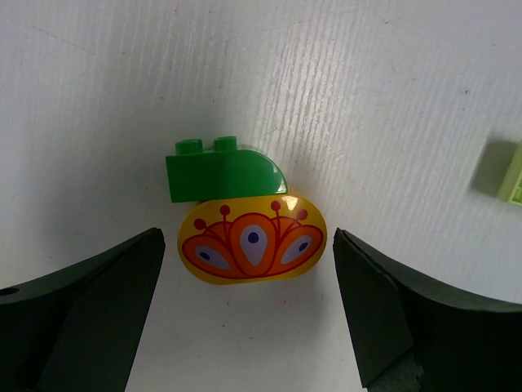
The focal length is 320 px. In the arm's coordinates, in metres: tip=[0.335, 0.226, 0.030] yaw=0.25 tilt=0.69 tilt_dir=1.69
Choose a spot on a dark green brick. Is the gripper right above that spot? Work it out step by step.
Dark green brick: pixel (224, 167)
Where the gripper would land: (247, 236)
Gap right in the image ≈ -0.010 m
Gap up in the image ≈ 0.034 m
Image right, in the arm's axes = (cos(yaw), sin(yaw)) = (cos(0.25), sin(0.25)) = (0.969, 0.247)
Image up, in the arm's axes = (-sin(yaw), cos(yaw)) = (-0.247, 0.969)
Move = gap right * image right + gap up * image up = -0.010 * (0.969, 0.247) + 0.034 * (-0.247, 0.969) = (-0.018, 0.030) m
Goal = tip + move = (0.335, 0.226) + (-0.018, 0.030) = (0.317, 0.256) m
Distance to move = sqrt((-0.018)^2 + 0.030^2) = 0.035 m
Lined up (within 0.02 m)? 0.035 >= 0.02, so no
